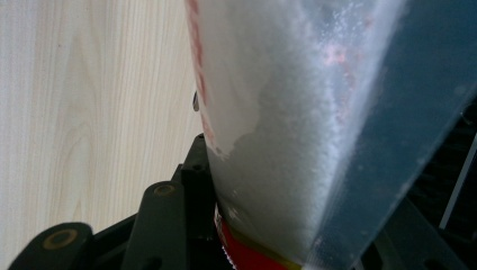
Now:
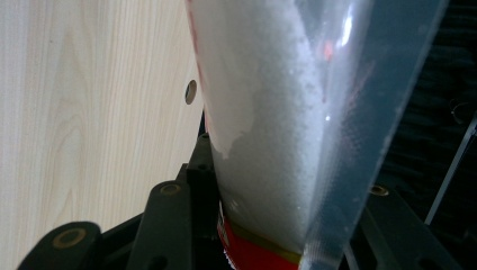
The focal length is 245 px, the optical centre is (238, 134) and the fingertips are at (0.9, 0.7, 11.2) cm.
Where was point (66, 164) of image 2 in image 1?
[75, 174]
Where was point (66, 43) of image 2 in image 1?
[75, 47]
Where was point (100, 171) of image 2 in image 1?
[109, 180]
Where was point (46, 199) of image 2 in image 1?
[54, 211]
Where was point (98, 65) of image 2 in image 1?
[107, 71]
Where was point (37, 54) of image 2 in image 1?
[45, 59]
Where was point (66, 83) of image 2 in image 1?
[75, 89]
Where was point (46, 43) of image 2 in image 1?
[54, 47]
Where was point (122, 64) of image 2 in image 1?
[130, 70]
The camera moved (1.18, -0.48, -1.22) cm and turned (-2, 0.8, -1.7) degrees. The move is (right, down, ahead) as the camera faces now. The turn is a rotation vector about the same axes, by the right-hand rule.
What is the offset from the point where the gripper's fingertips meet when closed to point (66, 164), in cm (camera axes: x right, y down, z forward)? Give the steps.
Same point in image 1: (75, 174)
Lens distortion: small
Corrected for the turn = (75, 174) rotated by (2, -0.8, 1.7) degrees = (70, 161)
Shift in x = 70 - 66 = 4 px, too small to triangulate
Depth ≈ 24.6 cm
Right of the camera = (x - centre x) × depth / focal length = (66 - 238) × 24.6 / 245 = -17.3 cm
Down from the camera = (y - centre y) × depth / focal length = (164 - 134) × 24.6 / 245 = 3.0 cm
Offset = (right, down, depth) - fingertips = (-17.3, 3.0, 24.6) - (0.9, 0.7, 11.2) = (-18.2, 2.3, 13.4) cm
Is that point where the fingertips would close? no
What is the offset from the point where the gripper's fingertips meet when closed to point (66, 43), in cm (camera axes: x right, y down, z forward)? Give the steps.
Same point in image 1: (75, 47)
Lens distortion: small
Corrected for the turn = (75, 47) rotated by (2, -0.8, 1.7) degrees = (71, 31)
Shift in y = 31 - 43 = -12 px
Pixels from centre = 31 - 134 = -103 px
Depth = (focal length × move down - pixels from centre × move ahead) / shift = (245 × (-0.48) - (-103) × (-1.22)) / (-12) = (-117.6 - 125.66) / (-12) = -243.26 / (-12) = 20.3 cm
Right of the camera ≈ -14.3 cm
Down from the camera ≈ -7.7 cm
Offset = (right, down, depth) - fingertips = (-14.3, -7.7, 20.3) - (0.9, 0.7, 11.2) = (-15.2, -8.4, 9.1) cm
Is that point where the fingertips would close? no
